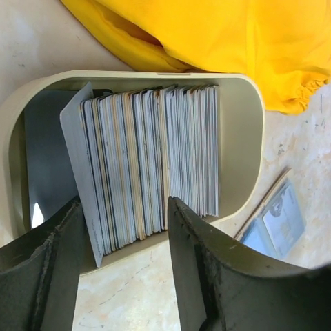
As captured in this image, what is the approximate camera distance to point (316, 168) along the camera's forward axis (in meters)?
0.421

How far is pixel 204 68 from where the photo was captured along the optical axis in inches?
7.09

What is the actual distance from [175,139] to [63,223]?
0.313 feet

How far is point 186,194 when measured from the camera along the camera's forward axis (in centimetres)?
19.7

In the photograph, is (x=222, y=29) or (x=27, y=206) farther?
(x=222, y=29)

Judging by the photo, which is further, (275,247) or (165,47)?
(275,247)

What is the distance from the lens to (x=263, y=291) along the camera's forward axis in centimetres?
4.8

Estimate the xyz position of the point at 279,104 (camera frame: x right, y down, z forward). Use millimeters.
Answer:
(104, -57, 294)

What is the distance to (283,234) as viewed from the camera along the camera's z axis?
0.370 meters

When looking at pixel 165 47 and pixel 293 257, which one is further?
pixel 293 257

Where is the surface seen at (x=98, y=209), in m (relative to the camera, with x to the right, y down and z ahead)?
(-0.036, 0.024, 0.156)

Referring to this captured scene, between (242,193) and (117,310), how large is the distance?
0.133 metres

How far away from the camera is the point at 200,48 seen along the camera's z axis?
6.60 inches

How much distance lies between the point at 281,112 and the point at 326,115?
0.145m

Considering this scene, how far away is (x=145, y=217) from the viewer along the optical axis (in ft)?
0.582

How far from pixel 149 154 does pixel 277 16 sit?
0.441 feet

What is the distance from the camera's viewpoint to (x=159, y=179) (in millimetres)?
179
